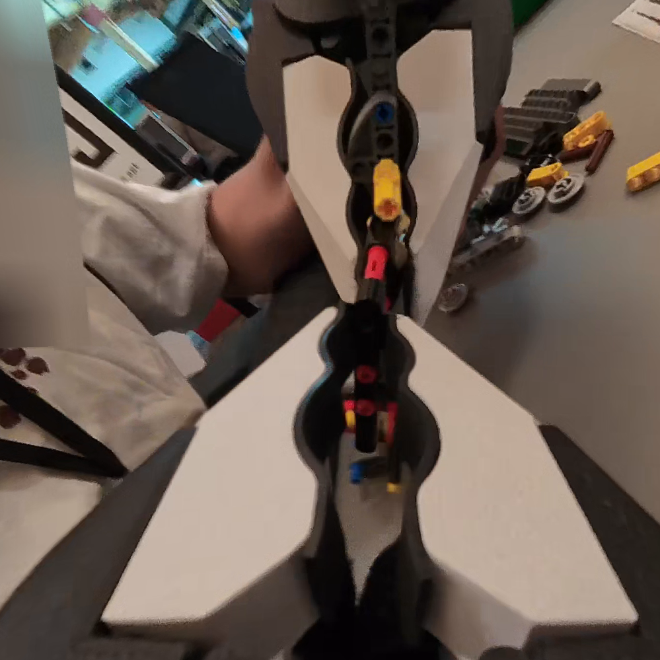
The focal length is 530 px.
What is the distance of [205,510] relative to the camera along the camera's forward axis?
0.258 feet

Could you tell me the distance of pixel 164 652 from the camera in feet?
0.20

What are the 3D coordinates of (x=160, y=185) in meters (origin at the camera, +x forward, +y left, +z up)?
(0.857, 0.249, 0.211)

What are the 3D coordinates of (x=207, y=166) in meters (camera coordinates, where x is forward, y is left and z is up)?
(3.175, 0.664, 0.895)

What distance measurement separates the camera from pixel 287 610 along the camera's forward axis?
66 mm

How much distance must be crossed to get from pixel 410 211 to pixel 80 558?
0.13 metres

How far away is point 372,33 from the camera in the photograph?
0.16m

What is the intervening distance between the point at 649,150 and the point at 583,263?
0.209 feet

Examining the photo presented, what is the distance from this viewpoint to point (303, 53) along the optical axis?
19.6 cm

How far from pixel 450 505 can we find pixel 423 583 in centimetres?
1.3

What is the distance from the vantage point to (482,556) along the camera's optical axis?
6.8cm

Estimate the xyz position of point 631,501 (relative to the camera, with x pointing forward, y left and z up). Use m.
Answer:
(0.074, -0.045, -0.026)

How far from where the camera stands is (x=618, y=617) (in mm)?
58

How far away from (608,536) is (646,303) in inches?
5.68

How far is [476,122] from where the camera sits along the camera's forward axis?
0.560 ft

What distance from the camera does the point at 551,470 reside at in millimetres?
81
